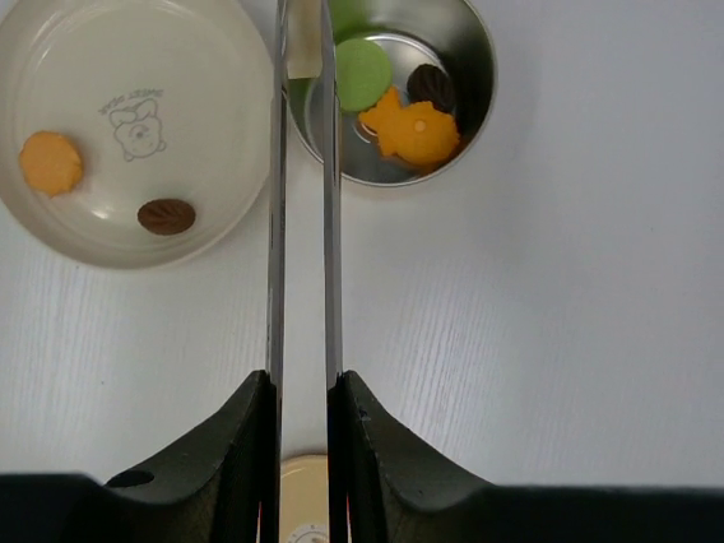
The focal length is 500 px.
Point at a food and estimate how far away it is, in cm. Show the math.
Location: (51, 162)
Endpoints: (26, 140), (73, 187)
Apparent size = √((73 - 26)² + (187 - 140)²) = 66 px
Physical size ≈ 4.3 cm
Distance = focal length × physical size / apparent size = 500 × 4.3 / 66 = 32.6 cm
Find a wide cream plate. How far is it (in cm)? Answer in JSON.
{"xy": [158, 88], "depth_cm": 33.0}
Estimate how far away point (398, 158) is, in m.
0.324
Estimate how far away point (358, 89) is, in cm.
31.5
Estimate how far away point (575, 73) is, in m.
0.322
